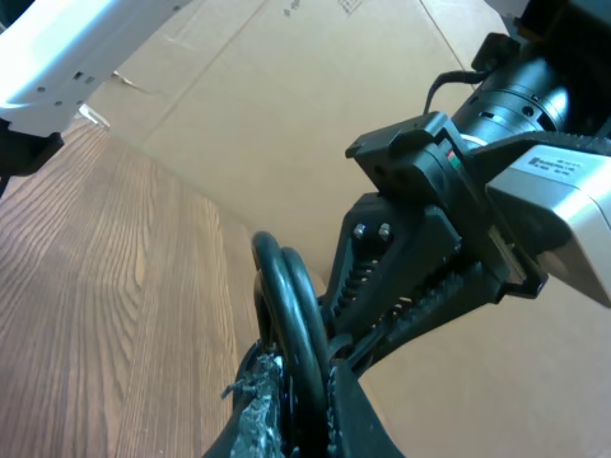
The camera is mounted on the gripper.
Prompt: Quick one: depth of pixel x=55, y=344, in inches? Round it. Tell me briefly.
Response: Estimated at 16 inches.

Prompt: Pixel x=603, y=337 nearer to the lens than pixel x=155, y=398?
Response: Nope.

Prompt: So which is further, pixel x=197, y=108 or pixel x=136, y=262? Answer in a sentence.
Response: Pixel x=197, y=108, it's more distant.

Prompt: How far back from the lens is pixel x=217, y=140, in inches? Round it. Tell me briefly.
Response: Roughly 37 inches from the viewpoint.

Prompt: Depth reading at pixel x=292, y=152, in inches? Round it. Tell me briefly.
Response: 39 inches from the camera.

